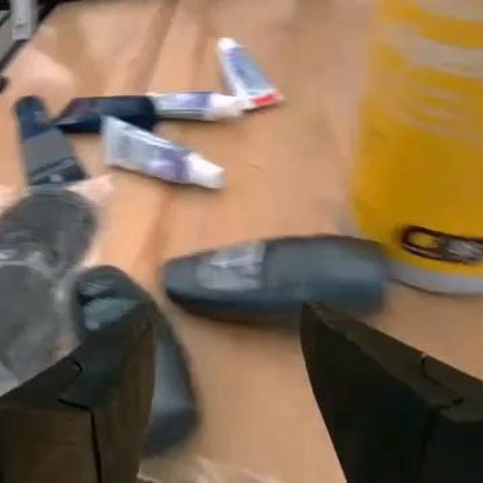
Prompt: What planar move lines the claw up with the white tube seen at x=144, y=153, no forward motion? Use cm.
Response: Left by 4.2 cm and up by 0.5 cm

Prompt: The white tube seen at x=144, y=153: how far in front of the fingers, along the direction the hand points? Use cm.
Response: 22.7 cm

